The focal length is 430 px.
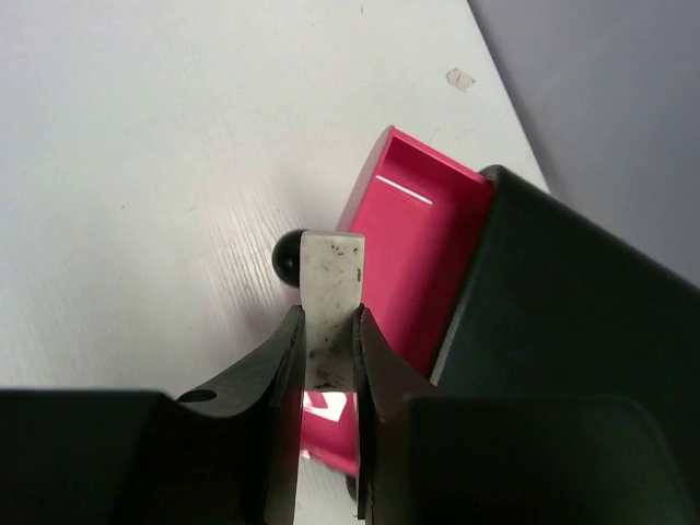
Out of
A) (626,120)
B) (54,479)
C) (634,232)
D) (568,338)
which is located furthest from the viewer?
(634,232)

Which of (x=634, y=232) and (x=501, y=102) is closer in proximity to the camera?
(x=634, y=232)

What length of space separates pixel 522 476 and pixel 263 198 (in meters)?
0.36

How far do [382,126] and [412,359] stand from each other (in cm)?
27.5

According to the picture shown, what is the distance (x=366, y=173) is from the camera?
23.2cm

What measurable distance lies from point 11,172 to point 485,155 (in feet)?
1.38

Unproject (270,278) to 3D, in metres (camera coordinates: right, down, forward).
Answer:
(-0.068, 0.008, 0.365)

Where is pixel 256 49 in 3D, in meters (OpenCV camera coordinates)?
(-0.088, -0.205, 0.397)

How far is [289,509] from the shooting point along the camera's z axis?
8.7cm

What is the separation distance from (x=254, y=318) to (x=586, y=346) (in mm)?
244

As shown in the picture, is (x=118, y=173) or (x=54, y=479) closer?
(x=54, y=479)

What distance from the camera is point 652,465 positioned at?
31 mm

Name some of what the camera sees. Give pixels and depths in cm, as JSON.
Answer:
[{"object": "small white block", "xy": [331, 268], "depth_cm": 14.3}]

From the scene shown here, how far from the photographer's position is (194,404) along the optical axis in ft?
0.23

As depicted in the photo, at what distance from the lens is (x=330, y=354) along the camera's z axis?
0.15m

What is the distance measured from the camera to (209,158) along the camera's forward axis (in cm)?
36.9

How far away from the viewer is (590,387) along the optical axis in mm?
214

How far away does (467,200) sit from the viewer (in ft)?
0.83
